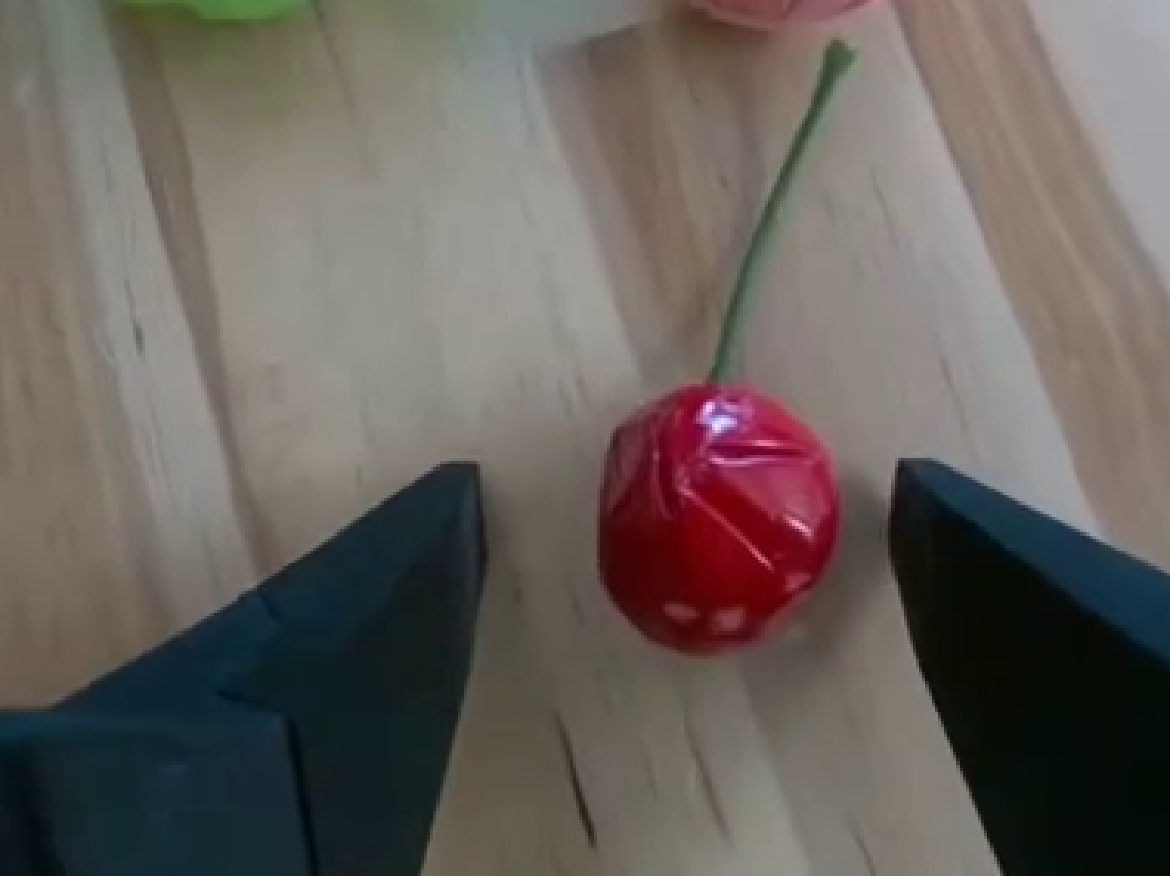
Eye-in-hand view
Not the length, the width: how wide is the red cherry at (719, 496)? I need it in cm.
2
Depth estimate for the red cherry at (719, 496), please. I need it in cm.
9
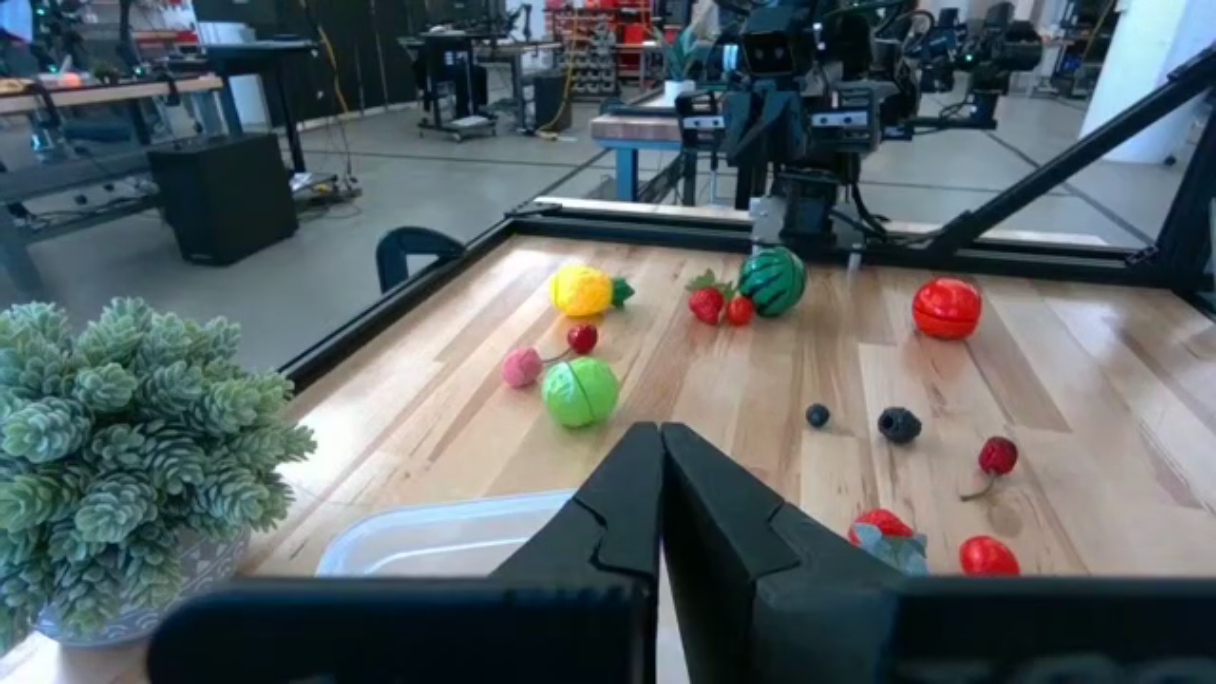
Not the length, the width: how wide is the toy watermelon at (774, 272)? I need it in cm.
6
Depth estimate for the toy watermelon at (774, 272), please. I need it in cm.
54
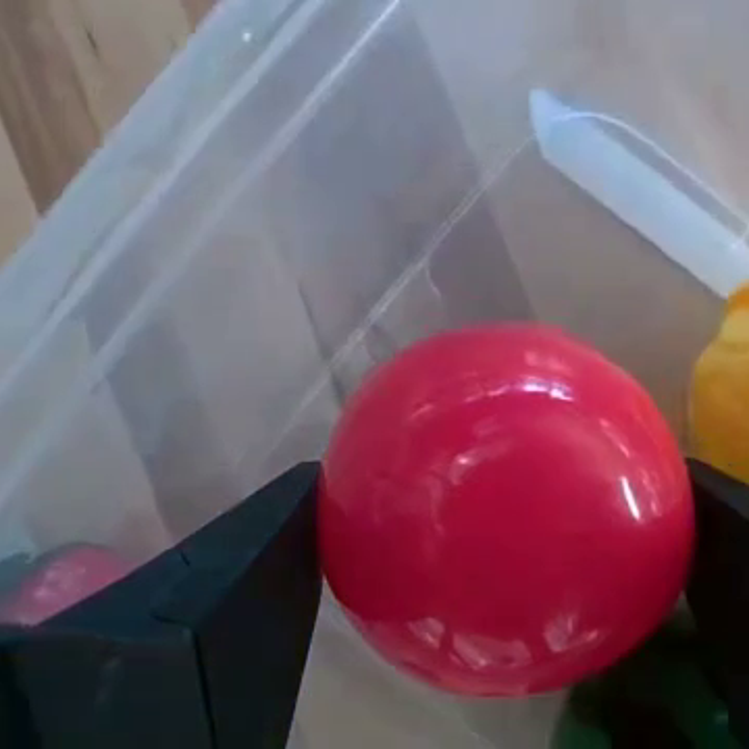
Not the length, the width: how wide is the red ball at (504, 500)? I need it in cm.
5
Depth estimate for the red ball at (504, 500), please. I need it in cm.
8
